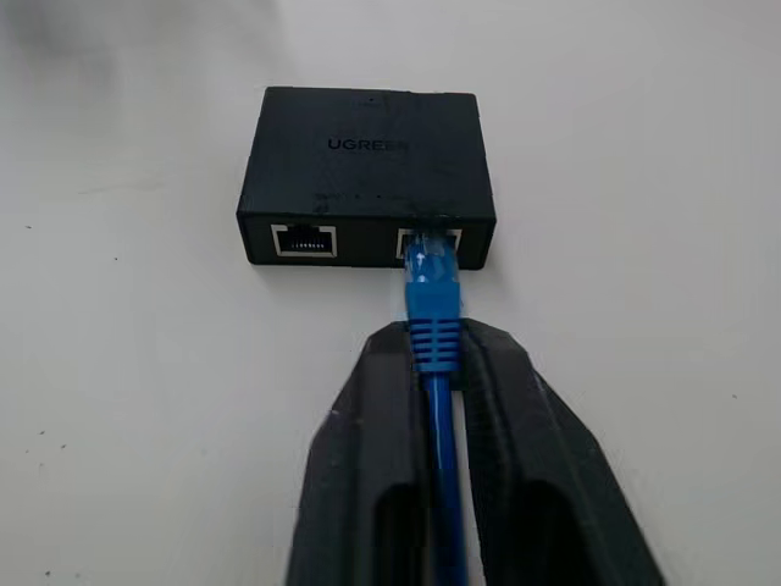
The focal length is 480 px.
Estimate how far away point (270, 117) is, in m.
0.117
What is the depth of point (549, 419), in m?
0.066
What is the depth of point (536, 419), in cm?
6.5
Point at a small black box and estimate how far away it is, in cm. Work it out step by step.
Position in the image: (365, 170)
Opposite edges: (245, 175), (489, 181)
Size in the image = √((489 - 245)² + (181 - 175)²) = 244 px
Real size ≈ 5.4 cm
Distance from the camera = focal length × real size / size in the image = 480 × 5.4 / 244 = 10.6 cm
